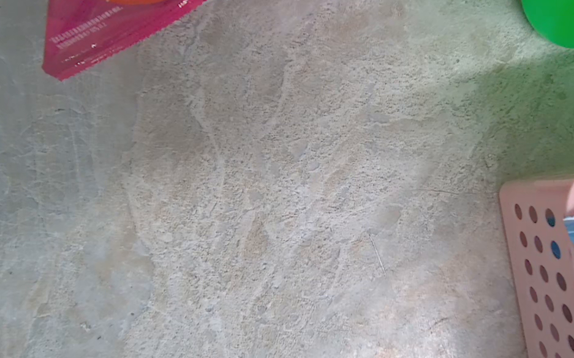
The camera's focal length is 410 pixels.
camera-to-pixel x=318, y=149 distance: 22.9 cm.
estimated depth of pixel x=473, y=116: 22.7 cm.
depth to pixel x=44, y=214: 23.2 cm.
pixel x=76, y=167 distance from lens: 23.2 cm.
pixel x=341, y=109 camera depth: 22.9 cm.
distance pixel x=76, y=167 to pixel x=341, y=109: 13.8 cm.
